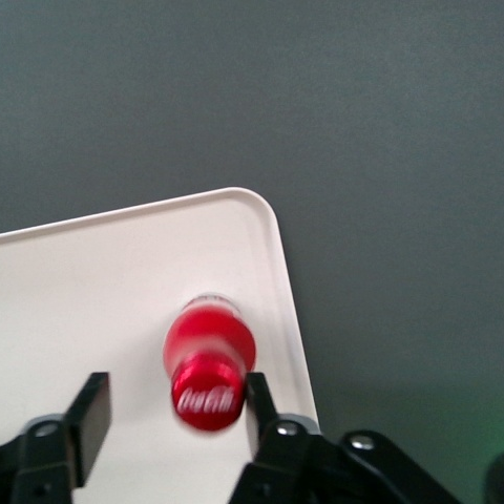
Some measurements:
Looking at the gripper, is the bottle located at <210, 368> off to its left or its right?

Confirmed: right.

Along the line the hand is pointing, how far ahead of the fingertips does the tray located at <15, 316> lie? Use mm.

Still 171 millimetres.

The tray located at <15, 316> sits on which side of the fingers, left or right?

From what I can see, left.

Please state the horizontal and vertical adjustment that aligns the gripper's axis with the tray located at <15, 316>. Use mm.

Move 139 millimetres left and 21 millimetres down.

